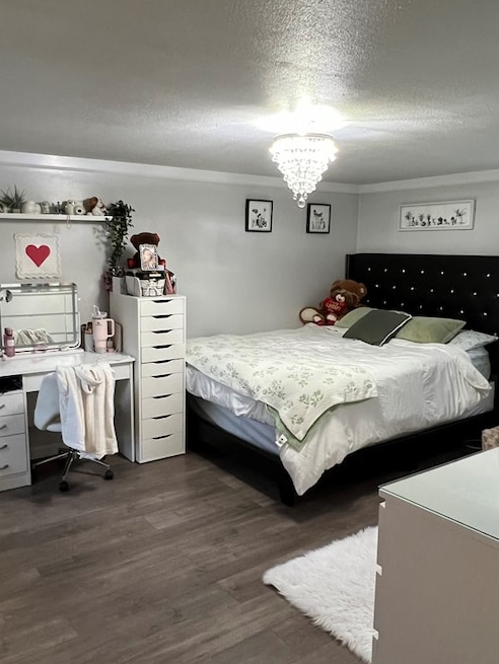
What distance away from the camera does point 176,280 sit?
15.7ft

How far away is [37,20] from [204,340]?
3.16 m

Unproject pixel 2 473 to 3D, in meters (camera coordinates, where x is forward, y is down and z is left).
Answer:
(3.55, 0.93, 1.61)

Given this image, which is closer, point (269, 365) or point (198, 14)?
point (198, 14)

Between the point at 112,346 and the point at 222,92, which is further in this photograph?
the point at 112,346

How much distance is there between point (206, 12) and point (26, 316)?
3.00 meters

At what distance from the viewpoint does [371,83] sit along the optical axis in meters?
2.24

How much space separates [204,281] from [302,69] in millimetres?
3015

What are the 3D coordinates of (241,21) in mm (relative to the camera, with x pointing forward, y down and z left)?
(1631, -884, 23)

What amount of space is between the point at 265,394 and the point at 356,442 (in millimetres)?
645

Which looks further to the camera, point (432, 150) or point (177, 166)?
point (177, 166)

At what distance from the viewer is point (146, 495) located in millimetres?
3555

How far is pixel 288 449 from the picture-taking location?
327 cm

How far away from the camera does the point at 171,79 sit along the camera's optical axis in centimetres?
218

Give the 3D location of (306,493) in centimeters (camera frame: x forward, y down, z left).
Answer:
(359, 105, -37)

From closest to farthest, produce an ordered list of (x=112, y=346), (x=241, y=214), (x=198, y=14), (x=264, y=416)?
(x=198, y=14) < (x=264, y=416) < (x=112, y=346) < (x=241, y=214)

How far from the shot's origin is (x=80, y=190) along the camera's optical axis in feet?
13.9

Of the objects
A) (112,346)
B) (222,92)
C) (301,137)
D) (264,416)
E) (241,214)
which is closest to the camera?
(222,92)

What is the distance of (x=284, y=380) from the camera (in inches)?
135

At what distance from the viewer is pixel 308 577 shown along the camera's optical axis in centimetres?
266

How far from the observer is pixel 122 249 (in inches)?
172

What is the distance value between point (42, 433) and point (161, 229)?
190 cm

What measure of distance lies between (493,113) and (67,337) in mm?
3155
